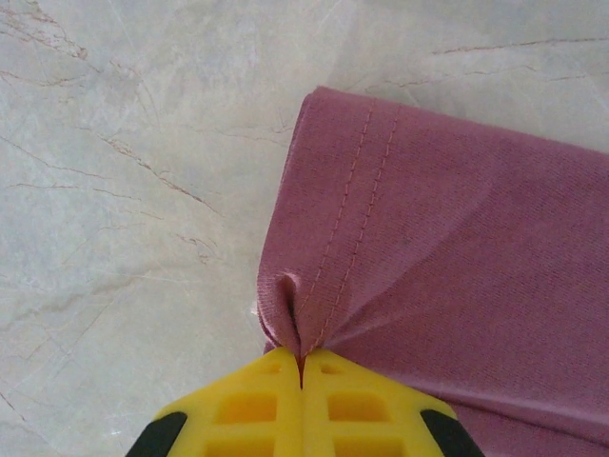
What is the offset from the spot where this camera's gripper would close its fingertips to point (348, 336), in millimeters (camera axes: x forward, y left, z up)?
(2, -12, 8)

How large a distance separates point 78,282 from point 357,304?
11.2cm

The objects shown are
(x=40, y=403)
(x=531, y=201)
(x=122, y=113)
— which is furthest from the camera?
(x=40, y=403)

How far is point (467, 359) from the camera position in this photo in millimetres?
94

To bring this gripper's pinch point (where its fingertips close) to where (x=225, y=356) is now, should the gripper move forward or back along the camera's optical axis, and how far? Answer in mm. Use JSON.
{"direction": "forward", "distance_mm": 44}

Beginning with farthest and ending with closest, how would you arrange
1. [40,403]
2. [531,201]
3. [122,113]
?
[40,403] > [122,113] > [531,201]

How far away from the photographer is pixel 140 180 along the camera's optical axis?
125 mm

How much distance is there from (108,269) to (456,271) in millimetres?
119

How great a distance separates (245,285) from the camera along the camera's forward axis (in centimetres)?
12.7

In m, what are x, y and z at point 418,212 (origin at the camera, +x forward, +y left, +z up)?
(0.087, -0.028, 0.004)

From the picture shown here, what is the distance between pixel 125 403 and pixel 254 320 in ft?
0.244

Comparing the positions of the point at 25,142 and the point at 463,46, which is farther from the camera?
the point at 25,142

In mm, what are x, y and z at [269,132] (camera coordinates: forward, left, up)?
(112, 9, 29)

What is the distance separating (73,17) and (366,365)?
0.136m

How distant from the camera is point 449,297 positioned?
91mm

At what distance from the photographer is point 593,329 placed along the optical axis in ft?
0.292

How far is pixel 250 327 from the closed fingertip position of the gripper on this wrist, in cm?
4.2

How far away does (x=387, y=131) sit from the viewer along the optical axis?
85 mm

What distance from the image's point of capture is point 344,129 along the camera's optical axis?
0.086 meters

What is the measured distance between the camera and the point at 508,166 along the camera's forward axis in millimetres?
83

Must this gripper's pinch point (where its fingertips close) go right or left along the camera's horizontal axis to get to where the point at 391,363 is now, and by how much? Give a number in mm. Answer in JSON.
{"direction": "right", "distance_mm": 23}

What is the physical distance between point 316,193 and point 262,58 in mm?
46

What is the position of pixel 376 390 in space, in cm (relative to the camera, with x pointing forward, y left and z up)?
(7.0, -1.5, -3.0)

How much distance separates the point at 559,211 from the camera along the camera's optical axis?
0.084 m

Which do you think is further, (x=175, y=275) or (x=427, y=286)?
(x=175, y=275)

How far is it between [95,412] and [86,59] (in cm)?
14.1
